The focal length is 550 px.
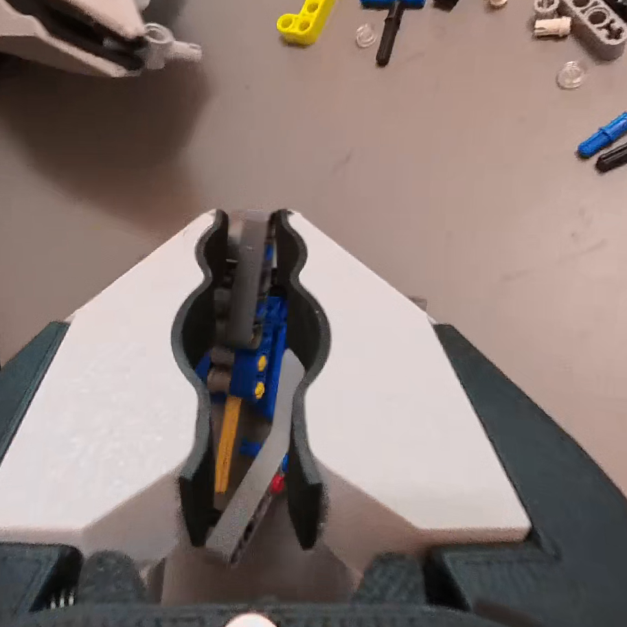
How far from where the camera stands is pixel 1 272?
0.239 m

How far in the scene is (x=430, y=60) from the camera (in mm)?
193

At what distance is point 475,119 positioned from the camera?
18.5cm

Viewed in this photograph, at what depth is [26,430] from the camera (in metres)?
0.072

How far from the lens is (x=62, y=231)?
0.233 metres

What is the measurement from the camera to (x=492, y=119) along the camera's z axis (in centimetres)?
18.3

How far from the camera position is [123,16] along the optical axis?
0.117 metres

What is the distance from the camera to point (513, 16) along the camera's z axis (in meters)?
0.187

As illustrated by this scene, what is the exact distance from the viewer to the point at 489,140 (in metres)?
0.182
